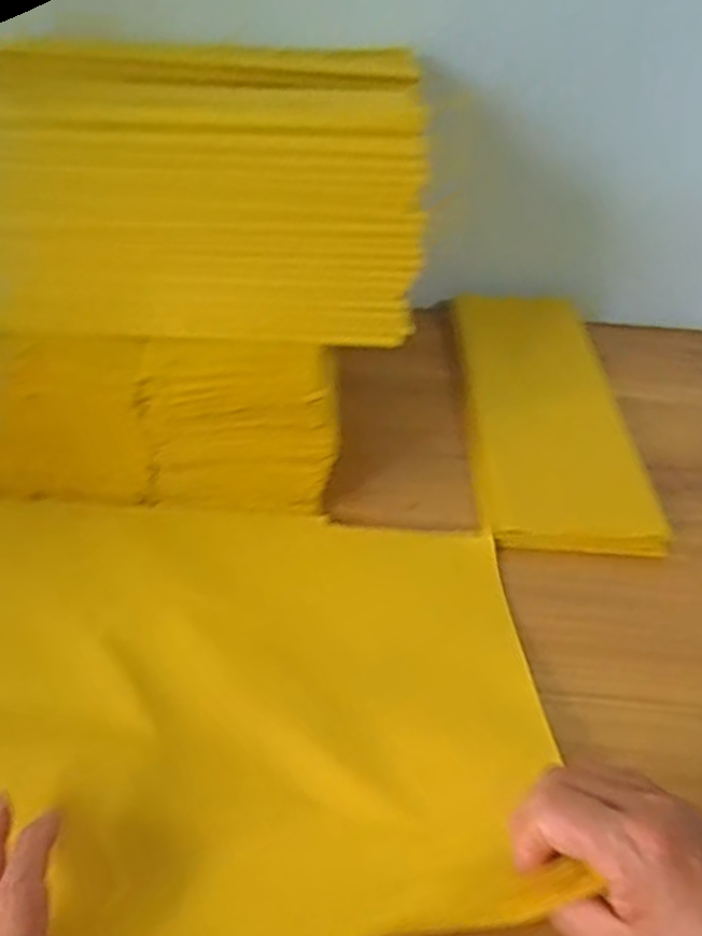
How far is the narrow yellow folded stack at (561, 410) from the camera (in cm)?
66.6
